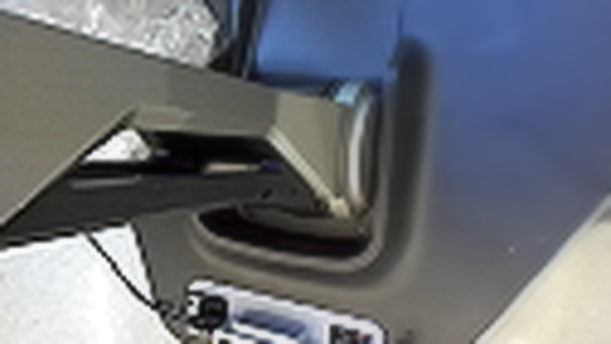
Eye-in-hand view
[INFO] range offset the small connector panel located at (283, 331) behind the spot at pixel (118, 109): 28 cm.
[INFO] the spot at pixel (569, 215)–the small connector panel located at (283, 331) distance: 28 cm.
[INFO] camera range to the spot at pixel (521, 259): 35 cm.
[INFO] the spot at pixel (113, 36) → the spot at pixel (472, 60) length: 28 cm.
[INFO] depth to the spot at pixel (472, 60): 36 cm.
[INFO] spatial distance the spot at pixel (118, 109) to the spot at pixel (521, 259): 32 cm.
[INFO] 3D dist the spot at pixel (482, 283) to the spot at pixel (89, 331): 95 cm.
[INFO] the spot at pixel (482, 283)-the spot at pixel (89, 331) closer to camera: The spot at pixel (482, 283).
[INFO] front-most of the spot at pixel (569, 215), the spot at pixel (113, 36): The spot at pixel (113, 36).
